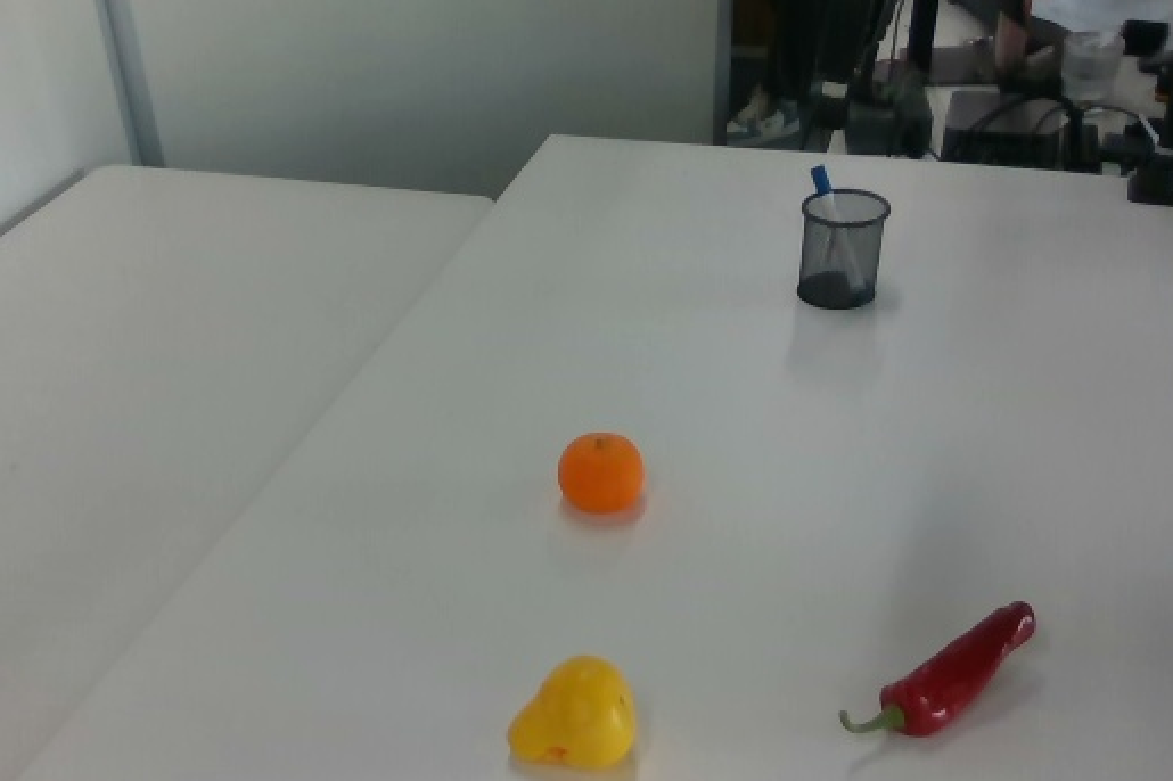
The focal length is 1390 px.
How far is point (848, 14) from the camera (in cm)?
95.3
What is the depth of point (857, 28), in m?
0.95
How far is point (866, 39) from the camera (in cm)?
98.4
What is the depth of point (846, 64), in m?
0.97
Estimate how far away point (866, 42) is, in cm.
98.4
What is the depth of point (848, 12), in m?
0.95
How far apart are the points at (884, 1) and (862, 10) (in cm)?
4.8
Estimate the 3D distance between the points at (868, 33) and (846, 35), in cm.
3.6
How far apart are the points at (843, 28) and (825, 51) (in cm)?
1.9
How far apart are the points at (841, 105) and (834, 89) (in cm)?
1.3
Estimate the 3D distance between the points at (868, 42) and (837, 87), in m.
0.04
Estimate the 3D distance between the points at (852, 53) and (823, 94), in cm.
5.0
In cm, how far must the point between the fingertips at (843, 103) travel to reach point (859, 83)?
4.3
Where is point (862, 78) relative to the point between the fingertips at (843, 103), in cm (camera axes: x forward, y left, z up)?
2.6, -2.1, 2.7
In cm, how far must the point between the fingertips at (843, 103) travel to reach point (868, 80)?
4.4
